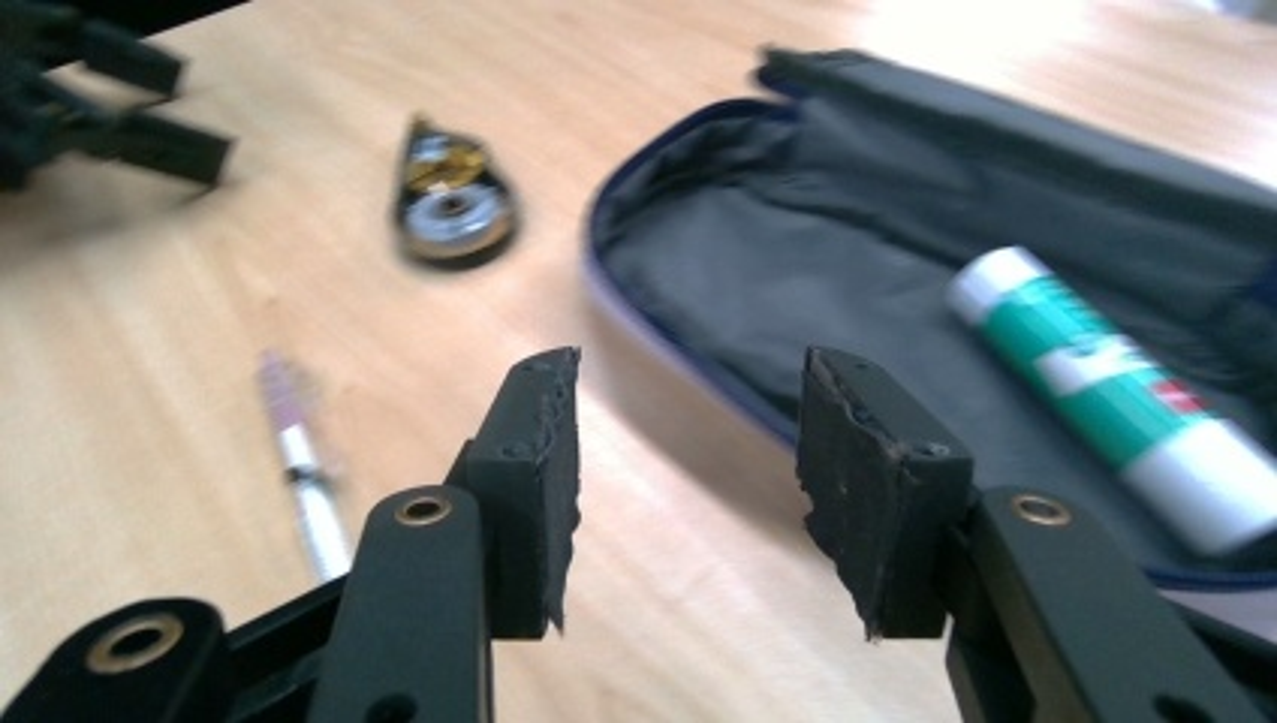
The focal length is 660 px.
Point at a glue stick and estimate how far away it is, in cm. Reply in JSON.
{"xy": [1112, 399], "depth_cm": 17.1}
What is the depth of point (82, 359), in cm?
23.1
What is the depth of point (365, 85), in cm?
34.0
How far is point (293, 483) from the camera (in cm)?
19.6
